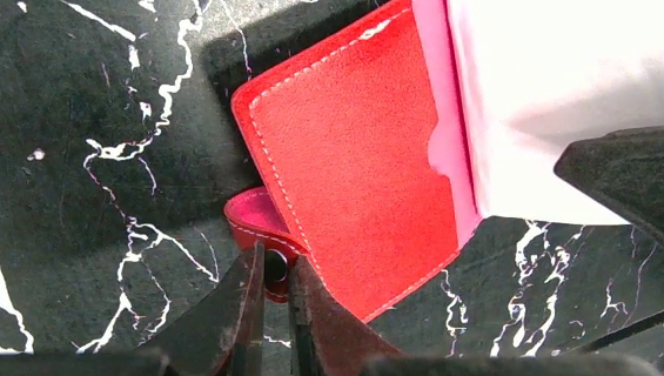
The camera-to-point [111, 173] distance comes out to 0.144 m.
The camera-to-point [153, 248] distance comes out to 0.162 m.
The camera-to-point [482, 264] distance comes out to 0.236 m.
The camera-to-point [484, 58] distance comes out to 0.158 m.
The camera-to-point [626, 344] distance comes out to 0.340 m.
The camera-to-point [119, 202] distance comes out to 0.149 m.
